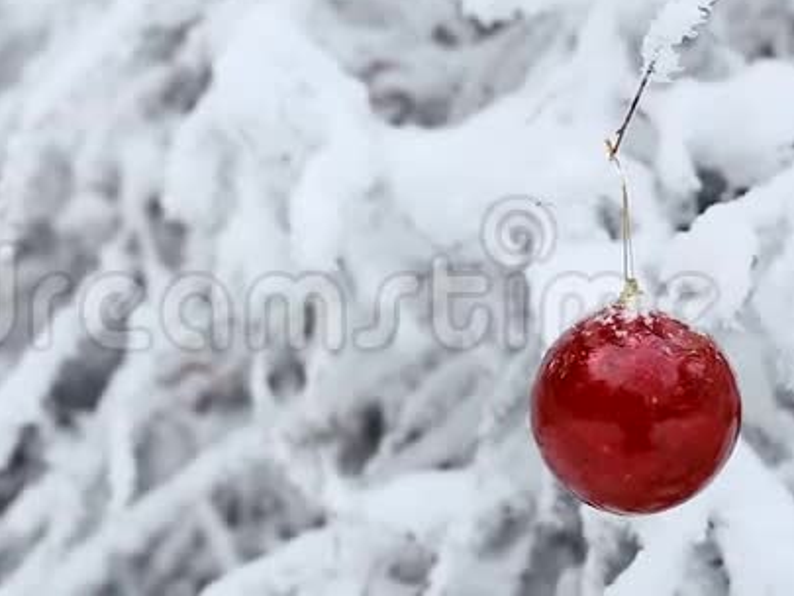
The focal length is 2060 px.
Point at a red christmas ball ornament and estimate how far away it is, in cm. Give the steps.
Location: (634, 410)
Opposite edges: (540, 367), (730, 453)
Size in pixels = √((730 - 540)² + (453 - 367)²) = 209 px
Actual size ≈ 6.0 cm
Distance from the camera = focal length · actual size / size in pixels = 2060 · 6.0 / 209 = 59.1 cm
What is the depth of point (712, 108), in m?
0.786
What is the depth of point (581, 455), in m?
0.597
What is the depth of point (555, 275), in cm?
76.9
